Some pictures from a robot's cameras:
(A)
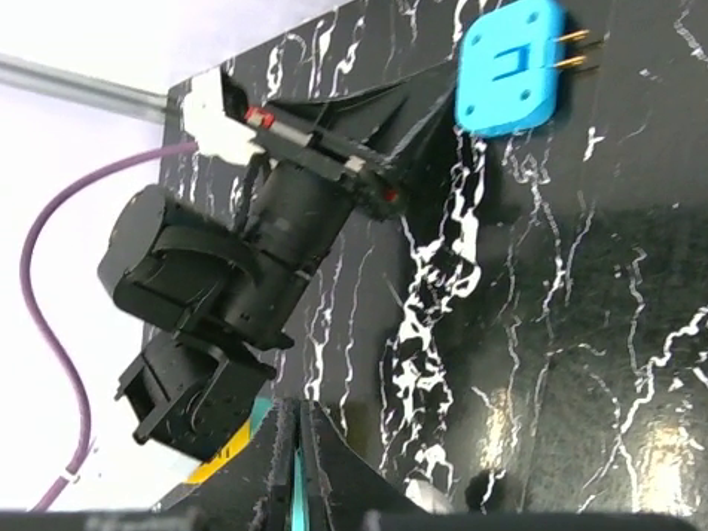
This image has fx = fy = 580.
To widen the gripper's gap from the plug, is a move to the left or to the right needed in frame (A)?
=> left
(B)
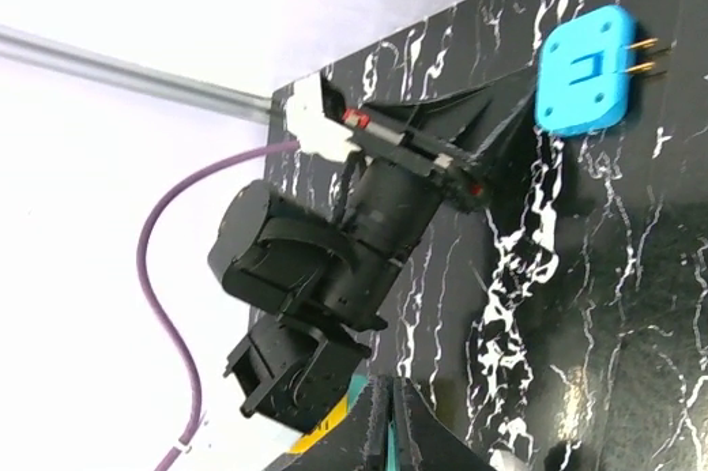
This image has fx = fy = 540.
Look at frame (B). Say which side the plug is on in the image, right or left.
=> right
